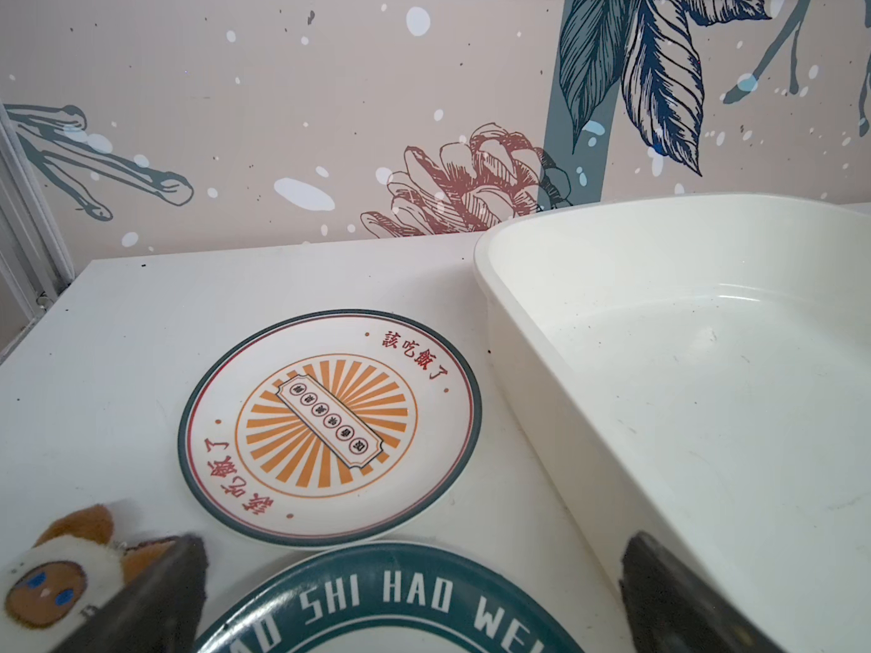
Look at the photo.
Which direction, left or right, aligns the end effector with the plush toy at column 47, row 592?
left
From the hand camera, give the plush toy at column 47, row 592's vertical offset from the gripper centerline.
down 0.072 metres
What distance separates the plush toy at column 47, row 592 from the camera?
~0.159 metres
